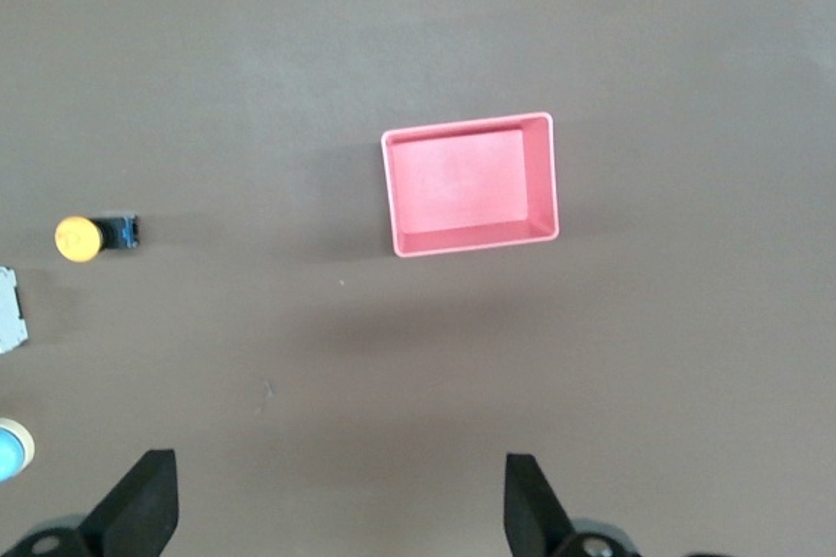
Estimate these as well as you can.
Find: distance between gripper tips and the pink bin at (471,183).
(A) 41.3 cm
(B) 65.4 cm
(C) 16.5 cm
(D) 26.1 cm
A
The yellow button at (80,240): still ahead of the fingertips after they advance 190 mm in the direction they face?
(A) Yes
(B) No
A
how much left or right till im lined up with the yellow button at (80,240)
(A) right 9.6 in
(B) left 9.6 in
B
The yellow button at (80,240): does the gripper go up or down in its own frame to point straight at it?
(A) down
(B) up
B
